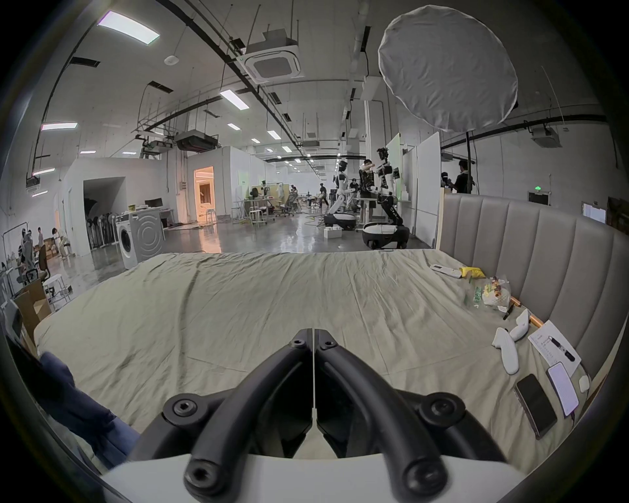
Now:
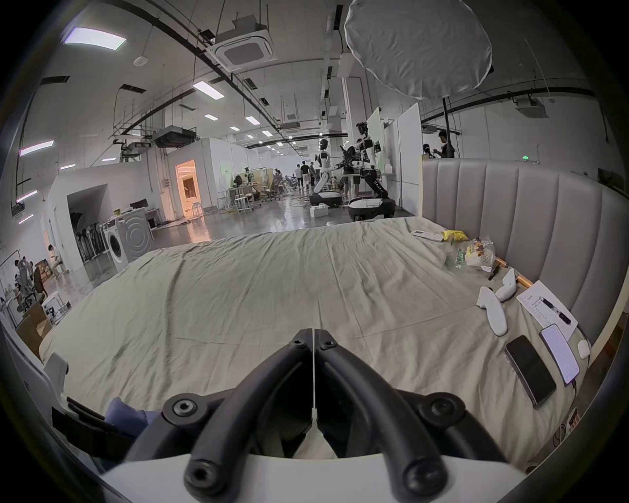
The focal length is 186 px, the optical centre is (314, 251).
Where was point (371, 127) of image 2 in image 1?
[391, 153]
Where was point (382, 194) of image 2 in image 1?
[397, 220]
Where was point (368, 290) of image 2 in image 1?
[392, 326]
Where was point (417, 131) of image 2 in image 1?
[437, 160]
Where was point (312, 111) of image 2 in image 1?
[333, 131]
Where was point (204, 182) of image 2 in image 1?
[221, 190]
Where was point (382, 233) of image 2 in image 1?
[402, 266]
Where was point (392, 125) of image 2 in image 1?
[411, 152]
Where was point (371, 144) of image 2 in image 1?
[391, 171]
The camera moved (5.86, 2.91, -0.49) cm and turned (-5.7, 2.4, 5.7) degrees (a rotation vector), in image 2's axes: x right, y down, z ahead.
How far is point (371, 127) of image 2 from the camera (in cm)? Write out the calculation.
Same point in image 1: (391, 153)
Lens distortion: too large to triangulate
Depth ≈ 349.1 cm
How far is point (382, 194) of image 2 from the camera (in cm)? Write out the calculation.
Same point in image 1: (397, 220)
Lens distortion: small
Corrected for the turn = (397, 220) rotated by (5.7, -2.4, -5.7) degrees = (385, 193)
Disparity in x = 385 - 382 = 3 px, too small to triangulate
Depth ≈ 260.3 cm
